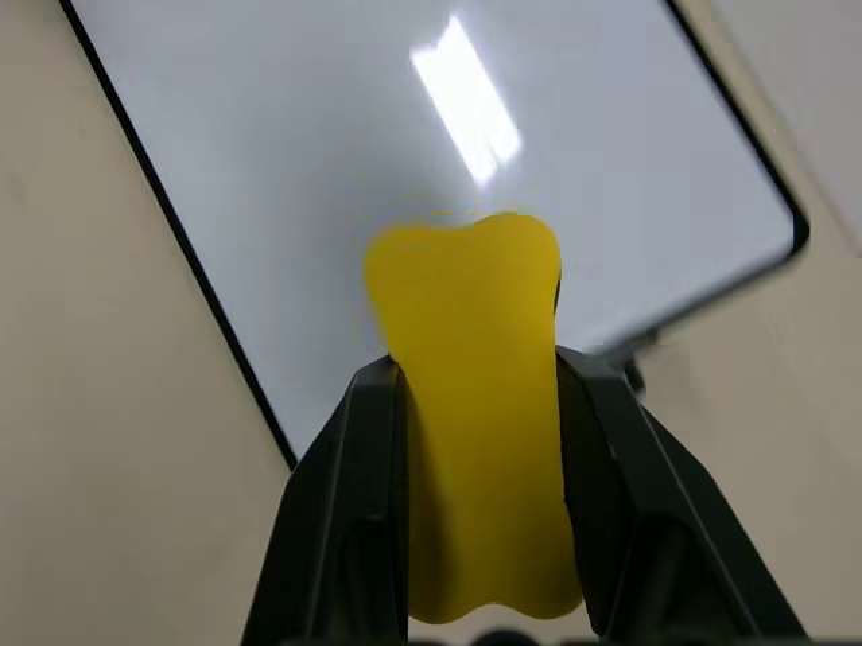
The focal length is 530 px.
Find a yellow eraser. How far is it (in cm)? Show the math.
Pixel: (478, 392)
Opposite edges: (460, 227), (483, 604)
Apparent span = sqrt((483 - 460)^2 + (604 - 227)^2) = 378 px
True span ≈ 6.0 cm
Distance from the camera = focal length * true span / apparent span = 530 * 6.0 / 378 = 8.4 cm
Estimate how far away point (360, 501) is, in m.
0.062
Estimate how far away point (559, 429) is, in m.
0.083
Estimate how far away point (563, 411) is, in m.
0.083
